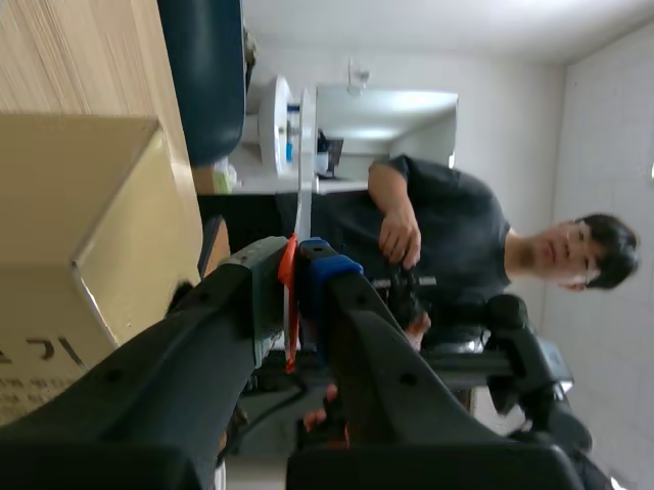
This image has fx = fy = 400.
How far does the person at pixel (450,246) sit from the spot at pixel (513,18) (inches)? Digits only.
65.5
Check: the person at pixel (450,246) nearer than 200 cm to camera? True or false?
True
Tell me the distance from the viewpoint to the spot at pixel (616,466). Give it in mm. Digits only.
2144
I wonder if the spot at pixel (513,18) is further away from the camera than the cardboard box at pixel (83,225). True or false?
True
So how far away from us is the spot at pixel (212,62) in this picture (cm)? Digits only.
52.1
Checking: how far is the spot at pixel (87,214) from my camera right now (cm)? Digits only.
14.4
